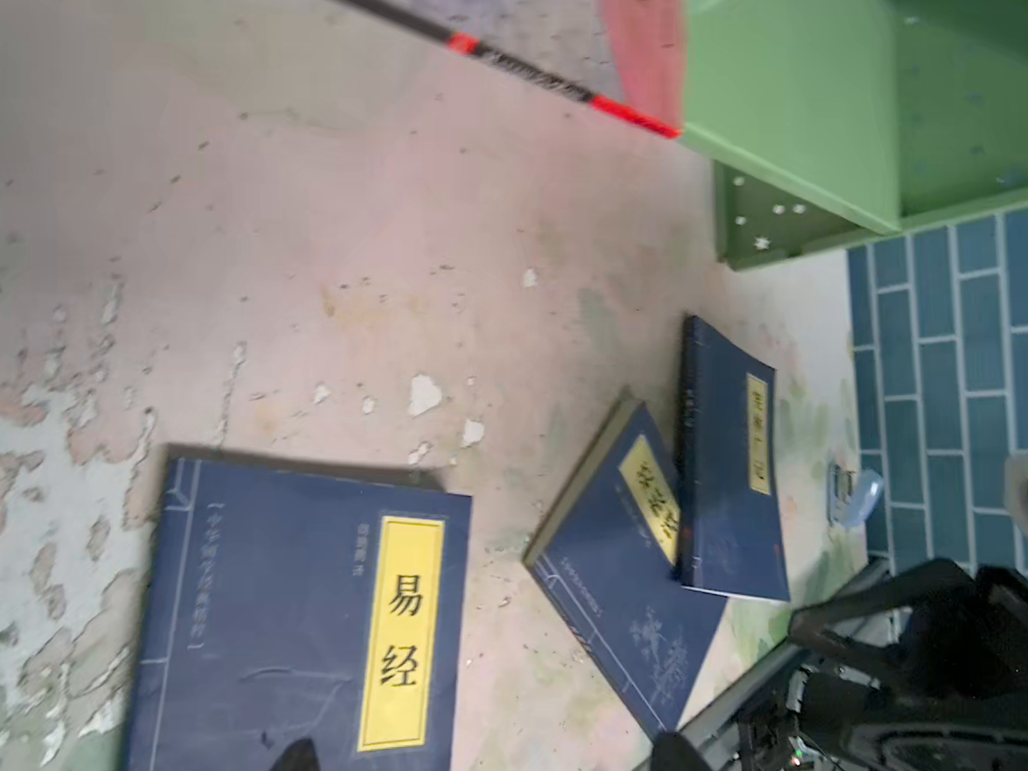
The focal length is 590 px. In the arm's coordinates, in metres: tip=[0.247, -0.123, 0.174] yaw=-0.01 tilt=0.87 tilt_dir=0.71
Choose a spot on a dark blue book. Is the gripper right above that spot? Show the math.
Dark blue book: pixel (305, 610)
Spot straight below the gripper: (187, 599)
Error right in the image ≈ 0.043 m
Error up in the image ≈ -0.010 m
Image right, in the arm's axes = (cos(yaw), sin(yaw)) = (cos(-0.01), sin(-0.01)) = (1.000, -0.010)
Image up, in the arm's axes = (-sin(yaw), cos(yaw)) = (0.010, 1.000)
Move = error right × image right + error up × image up = 0.043 × (1.000, -0.010) + (-0.010) × (0.010, 1.000) = (0.043, -0.010) m
Goal = tip + move = (0.247, -0.123) + (0.043, -0.010) = (0.290, -0.133) m
Length of the move = √(0.043² + (-0.010)²) = 0.044 m
Lined up (within 0.02 m)? 0.044 ≥ 0.02, so no
